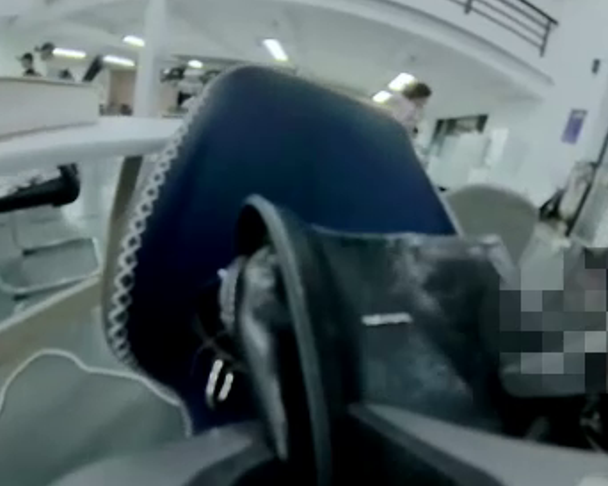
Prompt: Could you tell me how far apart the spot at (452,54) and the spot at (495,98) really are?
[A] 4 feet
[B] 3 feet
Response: A

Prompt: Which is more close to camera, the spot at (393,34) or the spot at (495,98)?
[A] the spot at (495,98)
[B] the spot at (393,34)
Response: B

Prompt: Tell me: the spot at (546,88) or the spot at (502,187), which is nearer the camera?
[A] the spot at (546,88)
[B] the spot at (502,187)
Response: B

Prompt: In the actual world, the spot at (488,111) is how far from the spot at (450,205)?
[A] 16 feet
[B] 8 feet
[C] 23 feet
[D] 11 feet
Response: A

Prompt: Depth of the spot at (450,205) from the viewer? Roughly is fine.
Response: 2 feet.

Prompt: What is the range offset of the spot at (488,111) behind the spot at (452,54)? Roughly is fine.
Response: 3 feet.

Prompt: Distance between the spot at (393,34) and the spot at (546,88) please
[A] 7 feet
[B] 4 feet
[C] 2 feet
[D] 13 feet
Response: A

